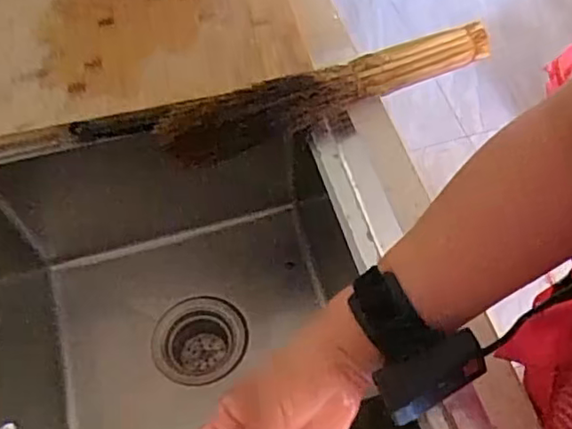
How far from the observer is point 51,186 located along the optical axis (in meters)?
0.738

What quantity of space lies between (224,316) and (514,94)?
147.5 cm

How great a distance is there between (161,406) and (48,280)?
213mm

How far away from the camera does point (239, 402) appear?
15.53 inches

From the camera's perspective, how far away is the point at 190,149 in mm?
649

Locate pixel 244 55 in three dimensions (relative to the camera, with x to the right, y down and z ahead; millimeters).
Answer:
(-46, -185, 750)

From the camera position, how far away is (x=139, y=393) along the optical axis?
685mm

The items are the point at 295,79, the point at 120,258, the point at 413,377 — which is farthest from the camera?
the point at 120,258

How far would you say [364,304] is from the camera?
1.328 ft

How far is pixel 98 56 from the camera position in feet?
2.376

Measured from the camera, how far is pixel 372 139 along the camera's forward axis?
66.6cm

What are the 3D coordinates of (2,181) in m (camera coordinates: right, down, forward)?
(-0.303, -0.034, 0.707)

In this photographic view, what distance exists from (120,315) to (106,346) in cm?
4.6

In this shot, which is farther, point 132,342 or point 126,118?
point 132,342

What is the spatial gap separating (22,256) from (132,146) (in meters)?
0.187

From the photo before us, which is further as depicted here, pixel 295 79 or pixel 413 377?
pixel 295 79

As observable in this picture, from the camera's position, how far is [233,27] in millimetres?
744

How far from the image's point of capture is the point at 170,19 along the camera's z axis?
2.439 ft

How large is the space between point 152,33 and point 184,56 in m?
0.042

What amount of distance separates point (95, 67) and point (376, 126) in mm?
316

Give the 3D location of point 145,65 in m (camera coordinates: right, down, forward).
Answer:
(-0.156, -0.167, 0.731)

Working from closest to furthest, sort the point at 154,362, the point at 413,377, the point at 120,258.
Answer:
the point at 413,377
the point at 154,362
the point at 120,258

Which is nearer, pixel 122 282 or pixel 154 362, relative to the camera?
pixel 154 362
